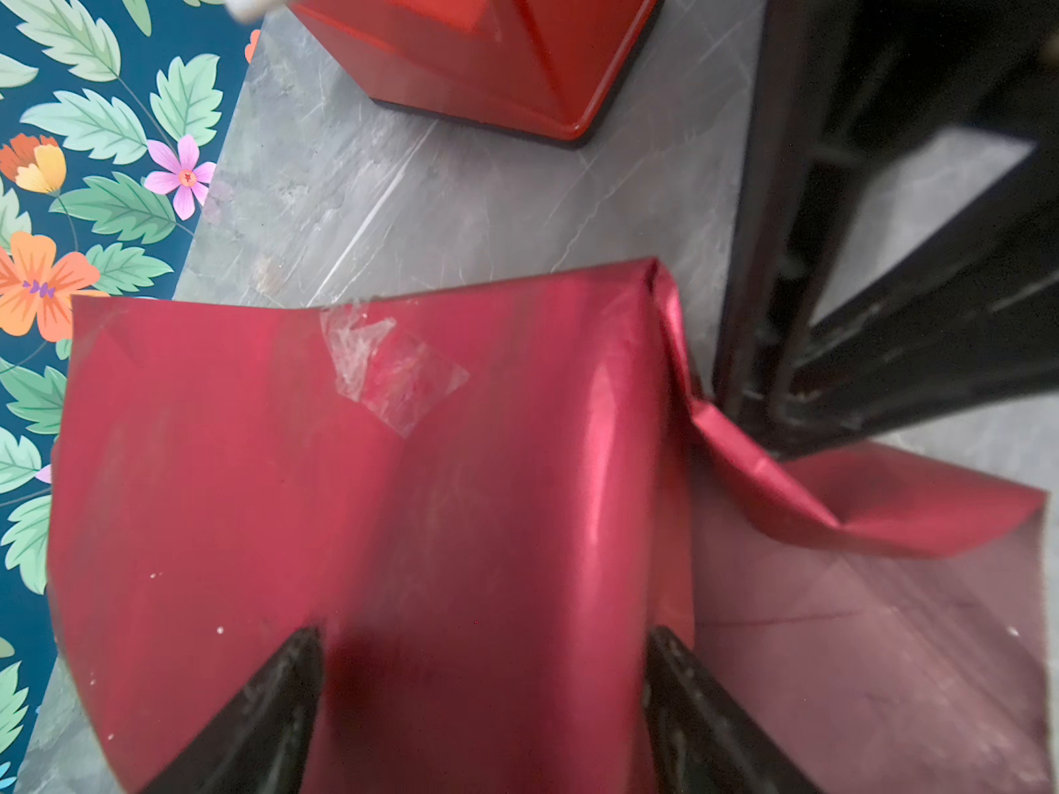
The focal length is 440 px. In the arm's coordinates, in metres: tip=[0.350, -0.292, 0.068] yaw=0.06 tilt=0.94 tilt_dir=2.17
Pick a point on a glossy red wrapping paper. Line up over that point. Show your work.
Glossy red wrapping paper: pixel (288, 482)
Spot straight below the gripper: (483, 657)
Gap right in the image ~ -0.046 m
Gap up in the image ~ 0.036 m
Image right, in the arm's axes = (cos(yaw), sin(yaw)) = (cos(0.06), sin(0.06)) = (0.998, 0.060)
Image up, in the arm's axes = (-sin(yaw), cos(yaw)) = (-0.060, 0.998)
Move = gap right * image right + gap up * image up = -0.046 * (0.998, 0.060) + 0.036 * (-0.060, 0.998) = (-0.048, 0.033) m
Goal = tip + move = (0.350, -0.292) + (-0.048, 0.033) = (0.302, -0.259) m
Length of the move = sqrt((-0.048)**2 + 0.033**2) = 0.058 m
Lined up to begin with (within 0.02 m)? 0.058 >= 0.02, so no
